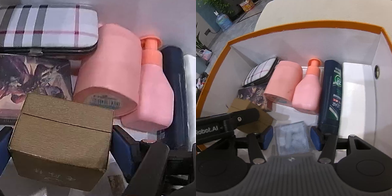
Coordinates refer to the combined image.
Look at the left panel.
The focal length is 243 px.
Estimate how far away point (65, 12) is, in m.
0.202
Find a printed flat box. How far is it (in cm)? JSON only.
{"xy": [20, 85], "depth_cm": 18.5}
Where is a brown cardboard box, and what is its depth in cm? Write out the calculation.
Position in the image: (61, 144)
Edges: (13, 132), (108, 153)
Size in pixels = sqrt((108 - 13)^2 + (153 - 132)^2) = 97 px
Actual size: about 5.2 cm
Depth = focal length * actual size / size in pixels = 243 * 5.2 / 97 = 13.0 cm
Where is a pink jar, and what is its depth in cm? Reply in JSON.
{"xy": [110, 71], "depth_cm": 18.5}
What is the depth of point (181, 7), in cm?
20.3
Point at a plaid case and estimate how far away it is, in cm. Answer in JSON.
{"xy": [40, 30], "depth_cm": 19.2}
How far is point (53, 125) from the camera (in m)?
0.131
